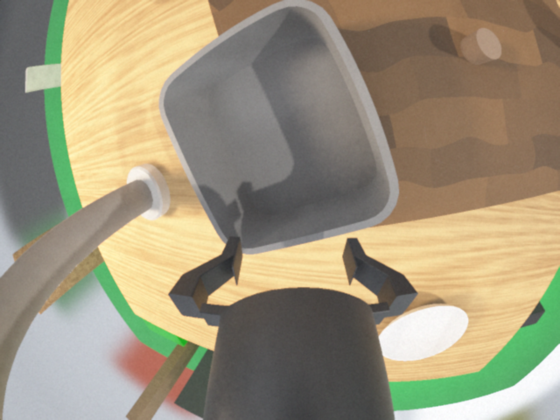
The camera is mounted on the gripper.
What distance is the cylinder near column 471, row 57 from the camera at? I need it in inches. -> 4 inches
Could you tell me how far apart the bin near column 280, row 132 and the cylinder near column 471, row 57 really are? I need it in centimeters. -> 22 centimeters
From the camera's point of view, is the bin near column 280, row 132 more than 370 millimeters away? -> no
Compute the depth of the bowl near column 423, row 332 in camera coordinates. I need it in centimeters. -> 27 centimeters
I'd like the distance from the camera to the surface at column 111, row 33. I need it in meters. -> 0.21 meters
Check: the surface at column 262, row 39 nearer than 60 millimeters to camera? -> no
